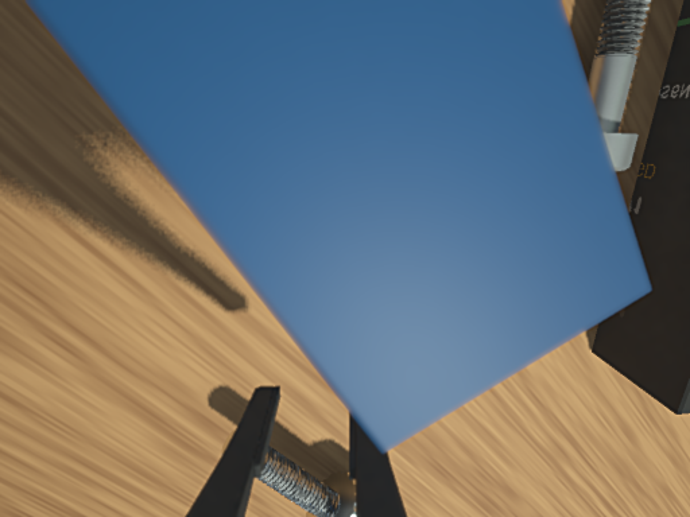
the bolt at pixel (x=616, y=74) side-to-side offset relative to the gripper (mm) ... 92 to the right
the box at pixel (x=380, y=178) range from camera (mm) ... 41
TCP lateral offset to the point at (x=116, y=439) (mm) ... 79 to the left
